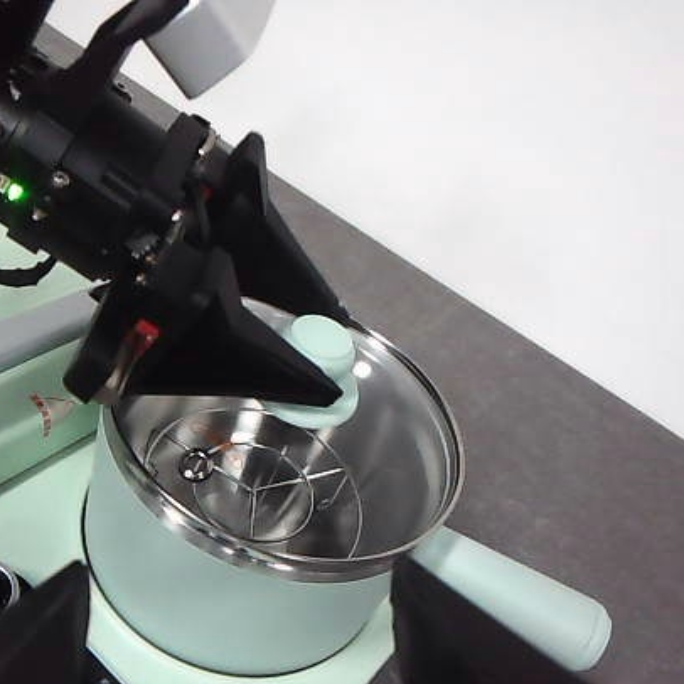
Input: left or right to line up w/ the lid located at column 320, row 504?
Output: right
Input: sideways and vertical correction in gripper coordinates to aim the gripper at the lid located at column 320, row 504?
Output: right: 3.9 cm, down: 10.9 cm
